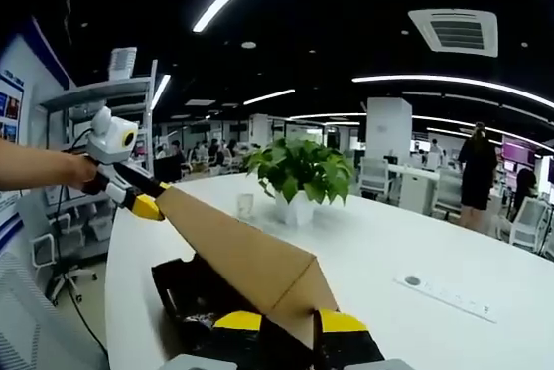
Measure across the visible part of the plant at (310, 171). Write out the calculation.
Physical size ≈ 35.5 cm
Opposite edges: (246, 167), (351, 175)
Size in pixels = sqrt((351 - 246)^2 + (175 - 167)^2) = 105 px
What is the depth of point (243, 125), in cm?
580.9
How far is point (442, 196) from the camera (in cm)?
241.4
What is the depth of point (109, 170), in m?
0.22
